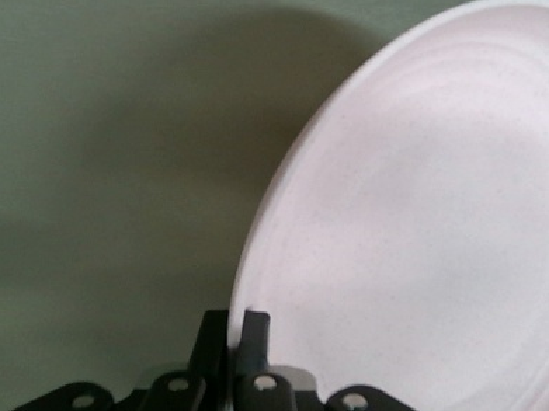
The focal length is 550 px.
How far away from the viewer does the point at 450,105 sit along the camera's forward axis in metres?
0.19

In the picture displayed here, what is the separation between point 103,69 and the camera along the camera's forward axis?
21.2 cm

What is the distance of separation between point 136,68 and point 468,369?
0.614 ft

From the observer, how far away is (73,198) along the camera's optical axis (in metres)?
0.22

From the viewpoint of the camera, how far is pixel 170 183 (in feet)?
0.77

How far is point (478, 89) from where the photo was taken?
193 millimetres

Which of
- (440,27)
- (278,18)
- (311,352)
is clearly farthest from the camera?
(278,18)

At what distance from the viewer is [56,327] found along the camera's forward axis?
23.7 cm

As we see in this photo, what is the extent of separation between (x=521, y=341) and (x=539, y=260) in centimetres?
3.7

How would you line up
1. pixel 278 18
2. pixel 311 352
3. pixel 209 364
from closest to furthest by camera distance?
1. pixel 209 364
2. pixel 311 352
3. pixel 278 18

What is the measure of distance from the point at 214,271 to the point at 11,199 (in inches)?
3.57

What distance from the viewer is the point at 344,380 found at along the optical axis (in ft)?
0.70

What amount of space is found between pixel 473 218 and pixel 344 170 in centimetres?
6.3

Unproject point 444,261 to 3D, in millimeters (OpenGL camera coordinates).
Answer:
(67, -22, -218)

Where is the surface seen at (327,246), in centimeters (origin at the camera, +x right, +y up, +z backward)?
(1.9, -1.4, -19.6)

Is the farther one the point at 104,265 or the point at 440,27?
the point at 104,265

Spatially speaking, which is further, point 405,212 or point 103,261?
point 103,261

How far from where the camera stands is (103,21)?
8.15 inches

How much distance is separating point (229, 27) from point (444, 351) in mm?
161

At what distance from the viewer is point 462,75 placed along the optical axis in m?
0.19

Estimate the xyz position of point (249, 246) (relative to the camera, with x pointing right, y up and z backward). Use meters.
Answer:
(-0.007, -0.011, -0.147)

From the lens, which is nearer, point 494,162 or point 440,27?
point 440,27

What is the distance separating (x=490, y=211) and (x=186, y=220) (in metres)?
0.13
